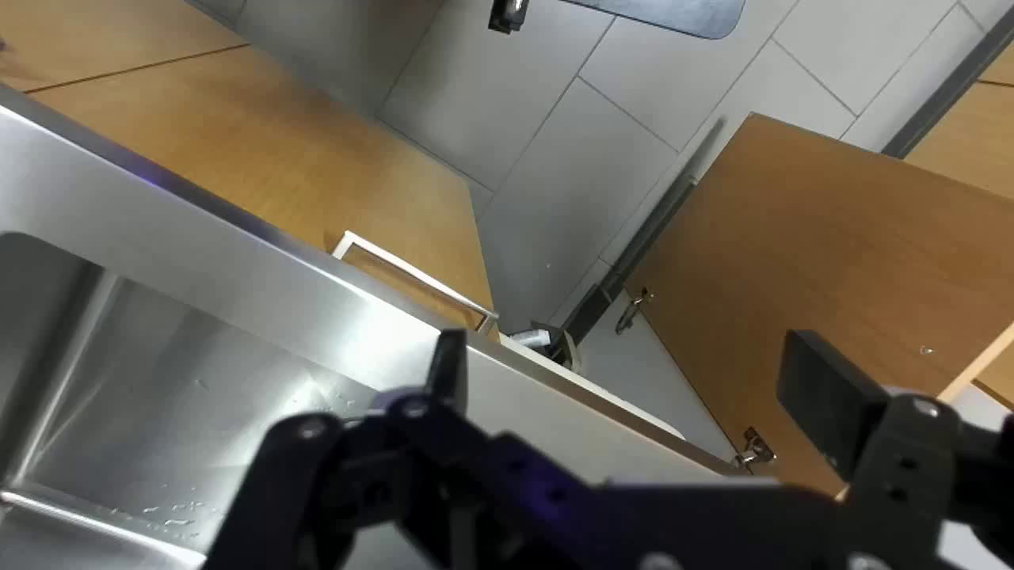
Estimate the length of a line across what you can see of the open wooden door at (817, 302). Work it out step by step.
Actual size ≈ 47.7 cm
Edges: (723, 430), (918, 168)
Size in the image = √((918 − 723)² + (430 − 168)²) = 327 px
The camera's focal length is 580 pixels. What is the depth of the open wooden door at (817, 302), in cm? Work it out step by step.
Depth = focal length × actual size ÷ size in the image = 580 × 47.7 ÷ 327 = 84.6 cm
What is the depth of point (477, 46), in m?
1.19
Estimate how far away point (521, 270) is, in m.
1.41
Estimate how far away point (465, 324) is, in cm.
57.9
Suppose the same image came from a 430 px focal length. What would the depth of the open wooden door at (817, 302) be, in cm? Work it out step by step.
Depth = focal length × actual size ÷ size in the image = 430 × 47.7 ÷ 327 = 62.7 cm
